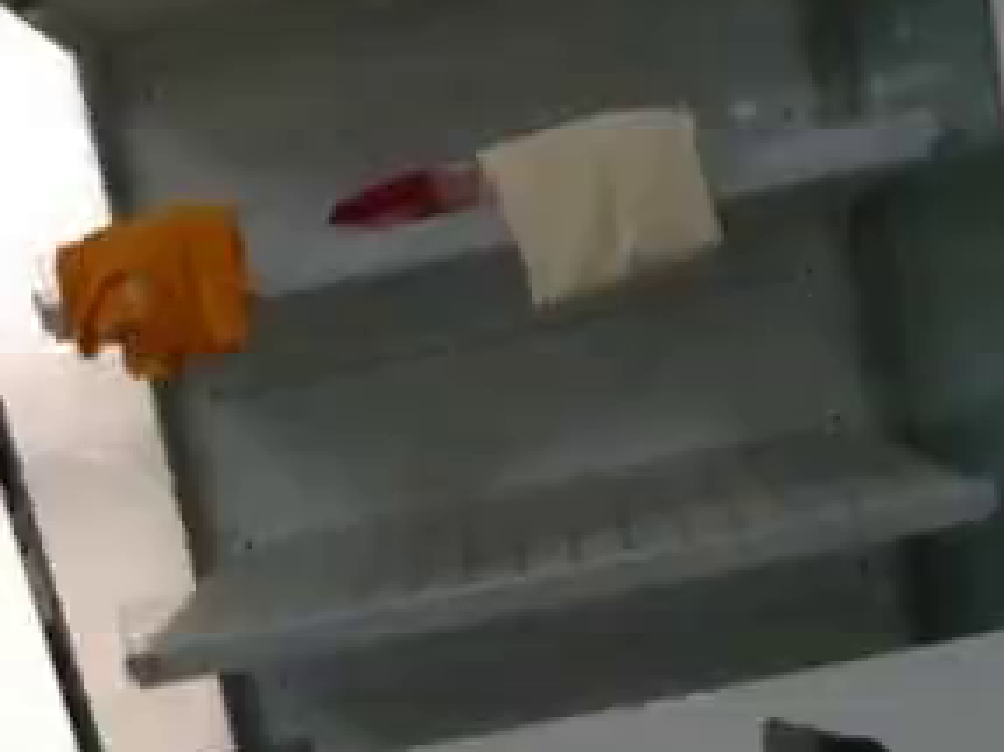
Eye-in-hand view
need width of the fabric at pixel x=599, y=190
19.0 centimeters

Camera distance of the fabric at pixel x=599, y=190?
110.6 centimeters

